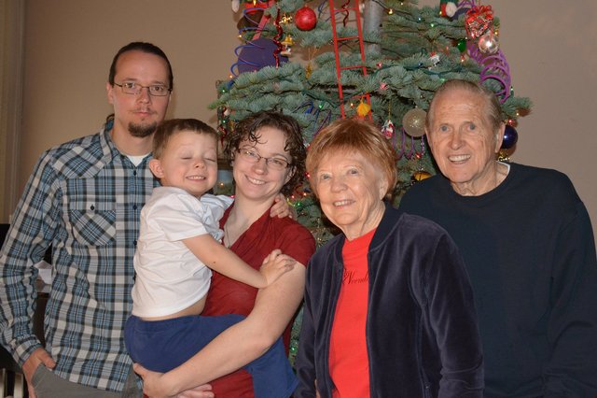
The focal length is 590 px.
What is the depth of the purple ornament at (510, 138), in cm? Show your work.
Endpoints: (509, 124), (505, 149)
True span: about 10.3 cm
Apparent span = sqrt((509 - 505)^2 + (149 - 124)^2) = 25 px
Distance from the camera = focal length * true span / apparent span = 590 * 10.3 / 25 = 243.1 cm
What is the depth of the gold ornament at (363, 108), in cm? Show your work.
Endpoints: (362, 99), (362, 117)
True span: about 6.8 cm
Apparent span = 117 - 99 = 18 px
Distance from the camera = focal length * true span / apparent span = 590 * 6.8 / 18 = 222.9 cm
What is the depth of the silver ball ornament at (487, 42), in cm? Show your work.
Endpoints: (488, 31), (488, 53)
True span: about 9.2 cm
Apparent span = 53 - 31 = 22 px
Distance from the camera = focal length * true span / apparent span = 590 * 9.2 / 22 = 246.7 cm
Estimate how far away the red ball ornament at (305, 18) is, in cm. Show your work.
Endpoints: (305, 6), (305, 31)
True span: about 10.0 cm
Apparent span = 31 - 6 = 25 px
Distance from the camera = focal length * true span / apparent span = 590 * 10.0 / 25 = 236.0 cm
